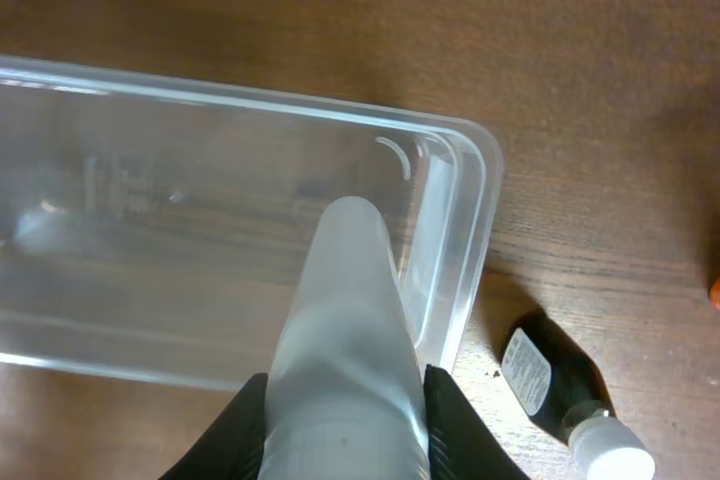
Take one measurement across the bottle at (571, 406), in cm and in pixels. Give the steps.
Physical size ≈ 4.0 cm
Edges: (539, 427), (604, 387)
Apparent size = √((604 - 539)² + (427 - 387)²) = 76 px
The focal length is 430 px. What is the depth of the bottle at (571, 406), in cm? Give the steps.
Depth = focal length · physical size / apparent size = 430 · 4.0 / 76 = 22.6 cm
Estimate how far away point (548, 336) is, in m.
0.27
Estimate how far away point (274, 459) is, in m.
0.07
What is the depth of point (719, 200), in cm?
26.9
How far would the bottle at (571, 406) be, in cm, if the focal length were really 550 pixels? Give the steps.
Depth = focal length · physical size / apparent size = 550 · 4.0 / 76 = 28.9 cm
